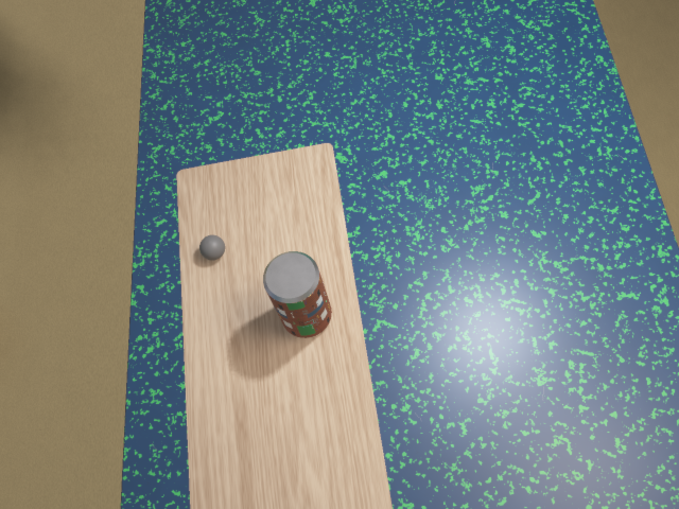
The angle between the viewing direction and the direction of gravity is 28 degrees.
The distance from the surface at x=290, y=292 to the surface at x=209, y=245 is 0.192 m.
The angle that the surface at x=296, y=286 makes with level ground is 0 degrees.
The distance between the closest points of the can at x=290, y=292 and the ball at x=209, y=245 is 0.111 m.
